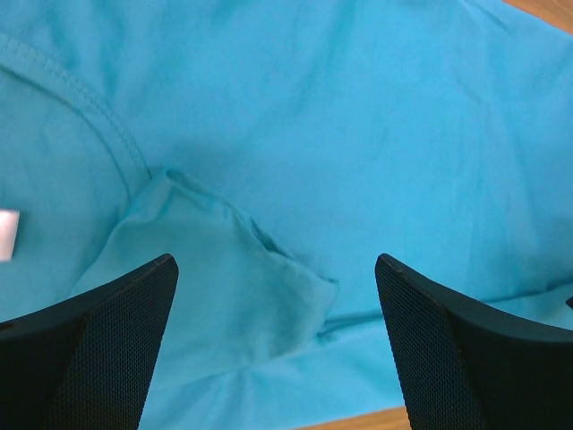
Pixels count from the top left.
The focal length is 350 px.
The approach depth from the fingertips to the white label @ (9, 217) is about 0.028 metres.
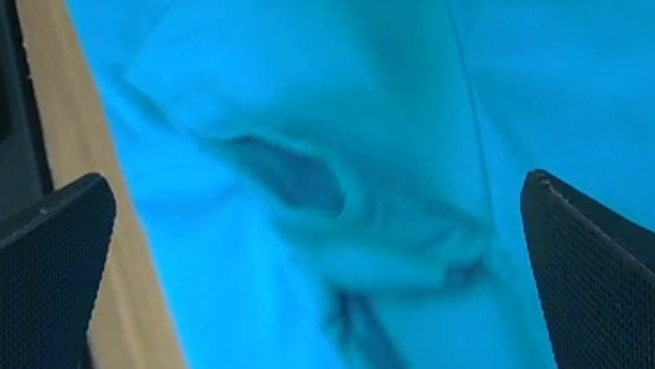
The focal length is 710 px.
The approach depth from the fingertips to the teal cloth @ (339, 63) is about 0.081 metres.
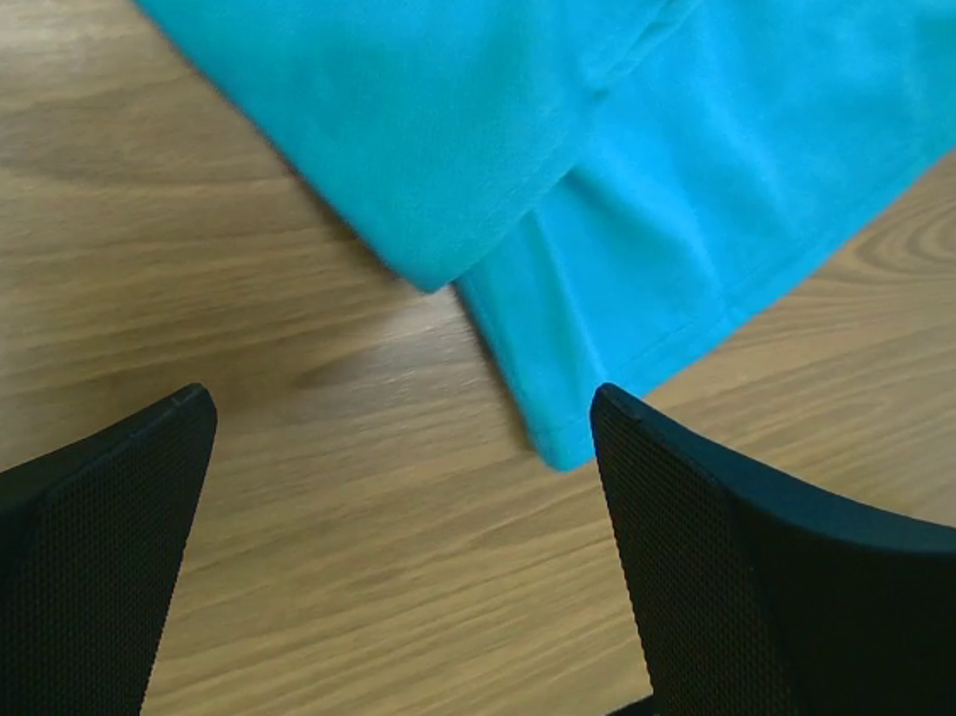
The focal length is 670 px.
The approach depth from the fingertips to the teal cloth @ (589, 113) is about 0.078 metres.
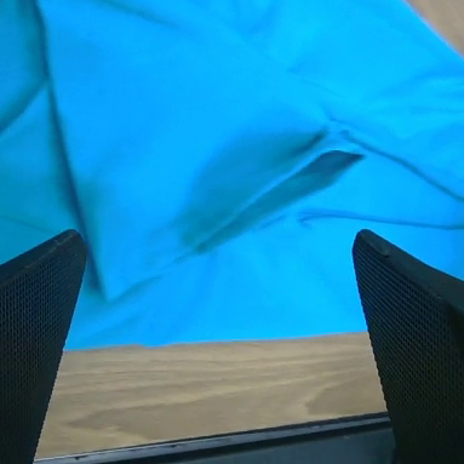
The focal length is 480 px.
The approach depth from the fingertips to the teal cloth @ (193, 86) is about 0.099 metres.
